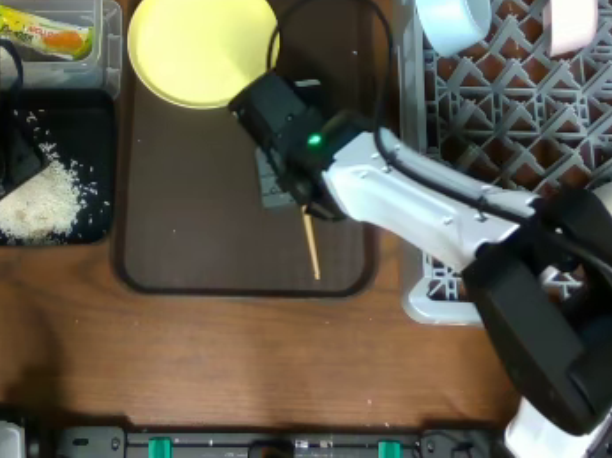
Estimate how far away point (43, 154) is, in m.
0.728
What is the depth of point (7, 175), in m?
0.702
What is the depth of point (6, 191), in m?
0.707
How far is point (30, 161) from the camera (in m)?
0.706
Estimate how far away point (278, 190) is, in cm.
83.2
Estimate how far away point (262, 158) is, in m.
0.835
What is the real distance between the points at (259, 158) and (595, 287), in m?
0.395
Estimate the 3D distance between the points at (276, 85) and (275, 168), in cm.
14.1
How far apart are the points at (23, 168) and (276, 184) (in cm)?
26.4
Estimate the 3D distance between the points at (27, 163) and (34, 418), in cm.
22.7
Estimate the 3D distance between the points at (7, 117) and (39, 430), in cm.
27.6
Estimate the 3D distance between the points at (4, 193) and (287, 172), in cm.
24.8
